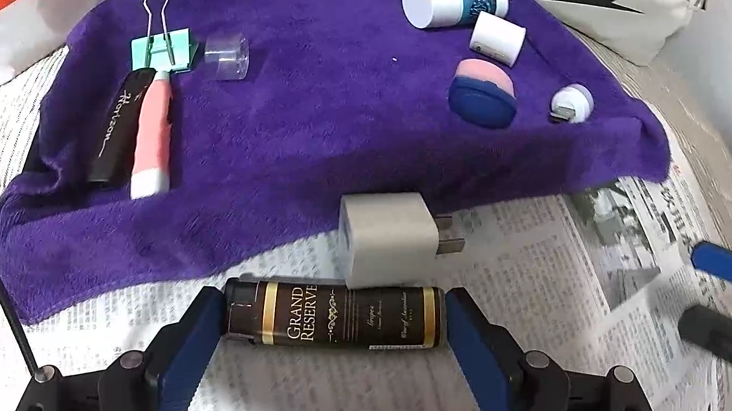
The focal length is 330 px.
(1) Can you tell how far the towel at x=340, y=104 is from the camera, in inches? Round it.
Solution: approximately 6 inches
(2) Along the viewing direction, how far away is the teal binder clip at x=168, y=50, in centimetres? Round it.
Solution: approximately 17 centimetres
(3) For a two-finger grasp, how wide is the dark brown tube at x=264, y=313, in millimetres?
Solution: approximately 21 millimetres
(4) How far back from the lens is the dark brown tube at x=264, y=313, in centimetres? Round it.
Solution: approximately 11 centimetres
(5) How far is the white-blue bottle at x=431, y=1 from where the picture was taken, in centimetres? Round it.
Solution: approximately 18 centimetres
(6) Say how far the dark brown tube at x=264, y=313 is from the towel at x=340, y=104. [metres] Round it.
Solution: approximately 0.11 metres
